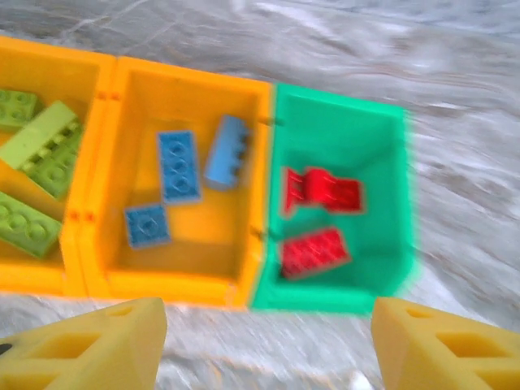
Prompt: Between the lime brick at [26, 227] and the blue brick at [224, 162], which lies closer to the gripper fingers?
Response: blue brick

Prompt: How far does the TCP still need to travel forward to reach the level of the blue block at [177, 152]? (Unit: cm) Just the number.
Response: 20

Prompt: Distance from the end of the fingers to the orange bin at [210, 263], please. (Unit: cm) Just the number.
Response: 20

